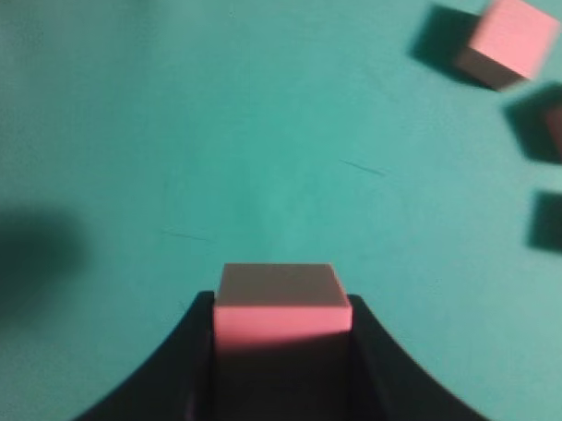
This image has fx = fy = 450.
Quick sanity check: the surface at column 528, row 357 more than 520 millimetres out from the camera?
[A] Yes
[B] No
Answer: [B] No
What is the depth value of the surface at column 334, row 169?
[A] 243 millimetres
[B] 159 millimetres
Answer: [A] 243 millimetres
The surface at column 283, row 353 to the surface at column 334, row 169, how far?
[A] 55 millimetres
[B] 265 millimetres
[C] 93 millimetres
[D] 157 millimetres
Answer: [D] 157 millimetres
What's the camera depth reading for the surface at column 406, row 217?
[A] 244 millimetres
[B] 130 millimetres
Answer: [A] 244 millimetres
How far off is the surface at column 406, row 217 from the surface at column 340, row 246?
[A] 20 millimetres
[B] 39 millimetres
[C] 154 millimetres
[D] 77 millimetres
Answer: [B] 39 millimetres
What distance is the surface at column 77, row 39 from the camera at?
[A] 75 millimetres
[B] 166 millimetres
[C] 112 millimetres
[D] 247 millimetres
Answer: [D] 247 millimetres
